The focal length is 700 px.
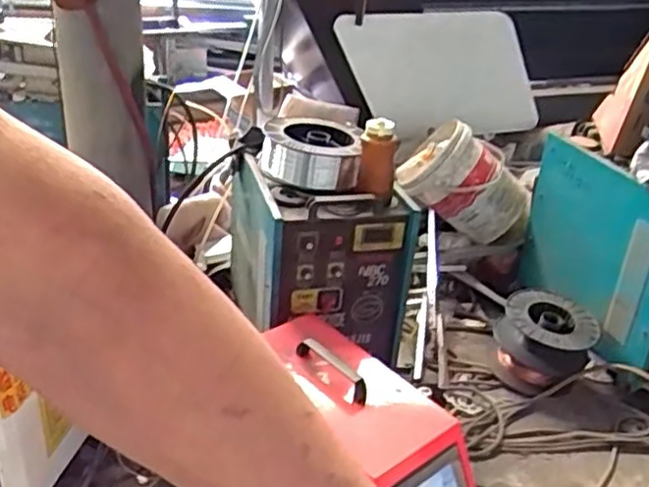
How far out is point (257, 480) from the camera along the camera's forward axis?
0.324 meters

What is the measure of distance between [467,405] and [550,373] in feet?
0.837

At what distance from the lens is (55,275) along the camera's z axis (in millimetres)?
274

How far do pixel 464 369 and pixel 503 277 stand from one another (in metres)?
0.549

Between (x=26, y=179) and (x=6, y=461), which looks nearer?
(x=26, y=179)

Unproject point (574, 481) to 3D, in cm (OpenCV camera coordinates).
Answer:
(62.6, 59.8, 180.7)

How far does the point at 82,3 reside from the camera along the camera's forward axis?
61.89 inches

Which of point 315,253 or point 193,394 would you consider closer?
point 193,394

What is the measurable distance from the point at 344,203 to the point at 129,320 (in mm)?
1396

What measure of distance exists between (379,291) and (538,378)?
611mm

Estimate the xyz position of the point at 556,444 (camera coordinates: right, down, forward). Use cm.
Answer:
(61.0, 53.1, 190.0)

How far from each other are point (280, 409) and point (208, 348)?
4.7cm

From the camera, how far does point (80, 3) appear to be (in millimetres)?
1578

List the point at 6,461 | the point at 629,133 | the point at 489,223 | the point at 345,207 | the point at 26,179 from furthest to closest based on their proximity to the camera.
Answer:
the point at 489,223
the point at 629,133
the point at 345,207
the point at 6,461
the point at 26,179

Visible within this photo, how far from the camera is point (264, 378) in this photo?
12.81 inches

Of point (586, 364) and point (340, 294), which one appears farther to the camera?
point (586, 364)

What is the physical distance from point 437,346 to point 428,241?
0.539 m

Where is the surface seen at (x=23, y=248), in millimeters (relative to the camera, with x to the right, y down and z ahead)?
(-118, 2, 267)

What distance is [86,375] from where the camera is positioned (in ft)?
0.956

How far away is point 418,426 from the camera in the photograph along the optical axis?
1.418 meters

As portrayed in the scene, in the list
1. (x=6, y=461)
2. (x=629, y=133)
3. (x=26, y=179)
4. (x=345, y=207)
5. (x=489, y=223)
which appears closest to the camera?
(x=26, y=179)

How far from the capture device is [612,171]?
2.043 m

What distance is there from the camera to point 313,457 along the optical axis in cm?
34.3
